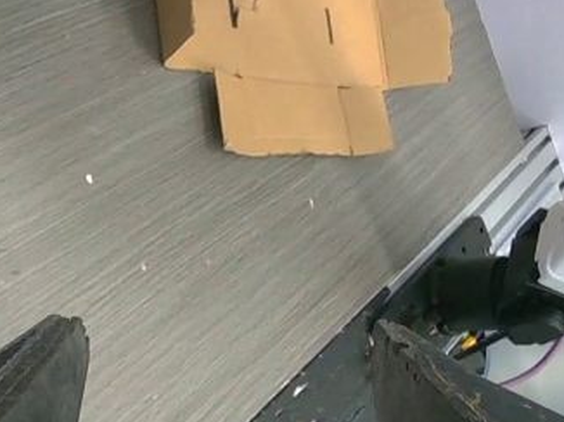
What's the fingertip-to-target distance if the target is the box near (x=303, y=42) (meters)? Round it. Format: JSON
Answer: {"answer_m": 0.42}
